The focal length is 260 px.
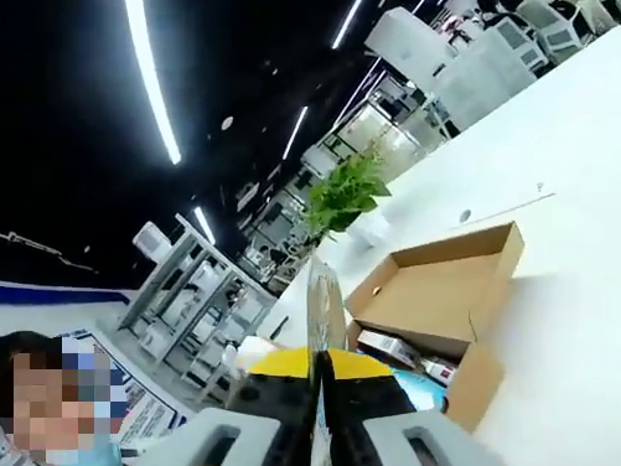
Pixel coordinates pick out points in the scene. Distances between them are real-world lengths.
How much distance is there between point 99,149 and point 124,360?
6.286 ft

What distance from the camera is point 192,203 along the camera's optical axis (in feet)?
12.988

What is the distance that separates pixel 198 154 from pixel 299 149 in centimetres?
280.7

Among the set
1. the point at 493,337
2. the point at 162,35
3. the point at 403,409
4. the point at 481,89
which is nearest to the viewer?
the point at 403,409

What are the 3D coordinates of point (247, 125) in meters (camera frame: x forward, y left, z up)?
(3.751, 0.987, 1.672)

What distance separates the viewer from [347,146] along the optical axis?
18.000ft

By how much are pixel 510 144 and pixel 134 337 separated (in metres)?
3.345

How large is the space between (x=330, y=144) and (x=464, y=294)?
5604 mm

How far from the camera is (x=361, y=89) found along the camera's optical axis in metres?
5.230

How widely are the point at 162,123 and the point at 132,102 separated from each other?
380 mm

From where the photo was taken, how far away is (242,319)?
8.143 feet

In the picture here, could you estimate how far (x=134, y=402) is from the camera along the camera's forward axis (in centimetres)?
134.3

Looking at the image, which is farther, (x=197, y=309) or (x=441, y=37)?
(x=441, y=37)

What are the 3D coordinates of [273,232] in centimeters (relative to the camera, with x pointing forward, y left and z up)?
(584.1, 83.3, 1.3)

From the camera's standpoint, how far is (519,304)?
258 mm

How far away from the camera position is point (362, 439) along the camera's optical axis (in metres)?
0.051

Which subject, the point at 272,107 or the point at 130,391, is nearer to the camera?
the point at 130,391

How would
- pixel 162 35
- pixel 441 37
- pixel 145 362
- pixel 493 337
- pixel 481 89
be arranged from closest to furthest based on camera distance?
pixel 493 337 → pixel 162 35 → pixel 145 362 → pixel 481 89 → pixel 441 37

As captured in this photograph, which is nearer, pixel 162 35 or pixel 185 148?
pixel 162 35

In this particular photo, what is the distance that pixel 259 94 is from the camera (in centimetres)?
333.0

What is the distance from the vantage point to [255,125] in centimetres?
397.0

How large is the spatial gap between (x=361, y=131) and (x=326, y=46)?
2.308 m

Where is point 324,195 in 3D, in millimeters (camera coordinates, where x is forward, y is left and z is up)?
(930, -49, 135)
